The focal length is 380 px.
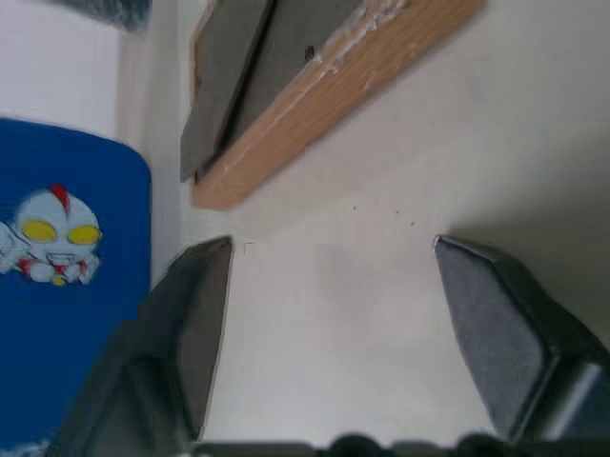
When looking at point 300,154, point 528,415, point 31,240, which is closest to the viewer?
point 528,415

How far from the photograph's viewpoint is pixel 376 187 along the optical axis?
0.386ft

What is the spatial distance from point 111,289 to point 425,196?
260 millimetres

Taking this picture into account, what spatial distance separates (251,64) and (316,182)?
6.0 centimetres

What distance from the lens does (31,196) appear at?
0.279 metres

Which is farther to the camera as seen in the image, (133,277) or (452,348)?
(133,277)

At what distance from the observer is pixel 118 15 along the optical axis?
1.333 ft

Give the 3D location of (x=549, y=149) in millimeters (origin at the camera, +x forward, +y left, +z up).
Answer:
(79, -52, 17)

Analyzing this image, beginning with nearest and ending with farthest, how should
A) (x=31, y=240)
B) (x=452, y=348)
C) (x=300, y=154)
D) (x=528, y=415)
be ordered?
(x=528, y=415), (x=452, y=348), (x=300, y=154), (x=31, y=240)

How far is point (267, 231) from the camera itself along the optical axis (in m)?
0.174

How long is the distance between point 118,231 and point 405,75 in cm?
26.8

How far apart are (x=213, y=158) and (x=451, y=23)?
0.112 m

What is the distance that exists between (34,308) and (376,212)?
0.257 m

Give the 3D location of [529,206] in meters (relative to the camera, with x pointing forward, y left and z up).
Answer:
(0.082, -0.049, 0.005)

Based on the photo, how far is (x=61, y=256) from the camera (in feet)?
0.903

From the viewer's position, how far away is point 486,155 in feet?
0.295

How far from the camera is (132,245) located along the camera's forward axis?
0.995 feet

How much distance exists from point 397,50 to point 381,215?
1.83 inches

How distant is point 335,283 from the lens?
0.427 ft

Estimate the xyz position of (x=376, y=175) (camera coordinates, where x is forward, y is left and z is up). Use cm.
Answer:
(11.8, -2.2, 1.7)

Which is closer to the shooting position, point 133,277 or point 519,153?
point 519,153

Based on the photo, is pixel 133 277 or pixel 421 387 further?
pixel 133 277

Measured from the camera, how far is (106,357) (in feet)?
0.199
